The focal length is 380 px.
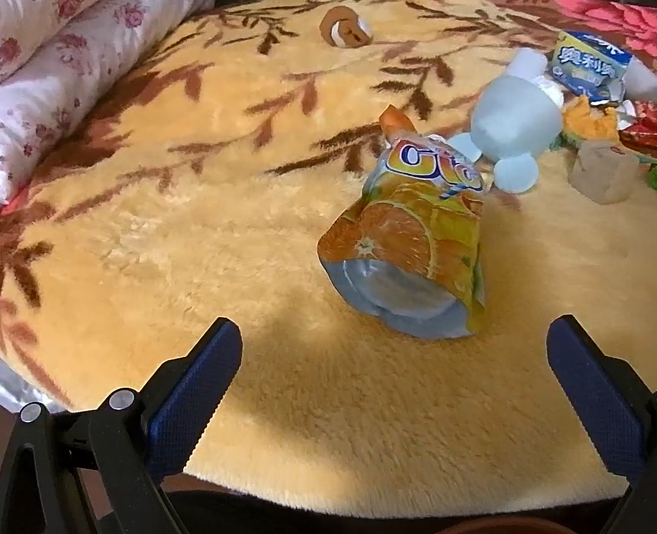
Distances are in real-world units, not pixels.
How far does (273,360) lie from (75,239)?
163 mm

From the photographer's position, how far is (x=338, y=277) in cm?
14.1

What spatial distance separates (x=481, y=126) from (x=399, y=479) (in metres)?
0.219

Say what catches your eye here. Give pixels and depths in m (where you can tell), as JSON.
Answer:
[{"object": "pale blue toy", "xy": [516, 123], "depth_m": 0.214}, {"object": "rolled flowered quilt", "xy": [37, 22]}, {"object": "bed", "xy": [160, 212], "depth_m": 0.228}, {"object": "orange juice pouch", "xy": [412, 249], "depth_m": 0.131}]

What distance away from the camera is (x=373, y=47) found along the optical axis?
36.8cm

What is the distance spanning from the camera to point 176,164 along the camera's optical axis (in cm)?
27.0

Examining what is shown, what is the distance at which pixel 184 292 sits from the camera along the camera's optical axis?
0.183 meters

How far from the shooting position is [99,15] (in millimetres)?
335

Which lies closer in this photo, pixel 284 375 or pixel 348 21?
pixel 284 375

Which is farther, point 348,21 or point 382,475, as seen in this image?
point 348,21

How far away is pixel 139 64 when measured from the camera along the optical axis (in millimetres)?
421

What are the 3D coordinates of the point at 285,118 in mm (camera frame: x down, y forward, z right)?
(-123, 301, -39)

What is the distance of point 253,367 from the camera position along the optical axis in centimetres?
15.9

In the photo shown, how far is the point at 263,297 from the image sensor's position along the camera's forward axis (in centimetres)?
17.8

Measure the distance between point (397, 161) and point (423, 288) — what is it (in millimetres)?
66

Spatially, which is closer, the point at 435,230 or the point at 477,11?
the point at 435,230

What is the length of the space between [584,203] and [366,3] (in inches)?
17.81

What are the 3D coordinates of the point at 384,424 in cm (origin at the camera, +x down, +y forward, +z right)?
(6.3, 14.0, 2.0)
